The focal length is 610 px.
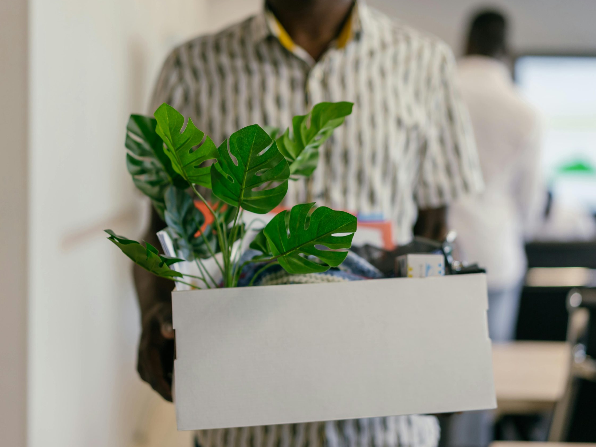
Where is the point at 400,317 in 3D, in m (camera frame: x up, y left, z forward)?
(-0.07, -0.08, 0.47)

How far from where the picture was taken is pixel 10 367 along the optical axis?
0.87 m

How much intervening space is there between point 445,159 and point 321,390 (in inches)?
20.5

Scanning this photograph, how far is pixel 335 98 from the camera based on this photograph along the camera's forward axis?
2.82ft

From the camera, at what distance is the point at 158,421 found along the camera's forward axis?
196 centimetres

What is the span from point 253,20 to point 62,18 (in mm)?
320

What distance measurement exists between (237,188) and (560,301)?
1580 mm

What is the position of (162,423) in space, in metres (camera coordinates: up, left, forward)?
(-0.63, 0.43, 1.94)

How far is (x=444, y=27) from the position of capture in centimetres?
381

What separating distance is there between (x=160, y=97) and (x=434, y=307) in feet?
1.78

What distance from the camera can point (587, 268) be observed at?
1831 mm

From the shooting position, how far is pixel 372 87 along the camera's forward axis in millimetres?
876

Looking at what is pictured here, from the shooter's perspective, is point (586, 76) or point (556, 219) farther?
point (586, 76)

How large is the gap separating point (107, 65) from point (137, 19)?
42 centimetres

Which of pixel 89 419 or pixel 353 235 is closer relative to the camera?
pixel 353 235

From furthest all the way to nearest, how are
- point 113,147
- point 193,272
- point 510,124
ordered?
1. point 510,124
2. point 113,147
3. point 193,272

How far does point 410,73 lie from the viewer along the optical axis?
0.88 m

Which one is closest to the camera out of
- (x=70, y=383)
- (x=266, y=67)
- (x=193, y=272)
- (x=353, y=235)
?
(x=353, y=235)

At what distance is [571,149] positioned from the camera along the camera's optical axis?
365 centimetres

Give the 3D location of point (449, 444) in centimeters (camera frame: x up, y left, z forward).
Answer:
(-60, -41, 164)

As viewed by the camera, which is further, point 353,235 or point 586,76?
point 586,76

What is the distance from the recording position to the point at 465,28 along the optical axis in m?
3.68

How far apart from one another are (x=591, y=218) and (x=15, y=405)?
351 centimetres
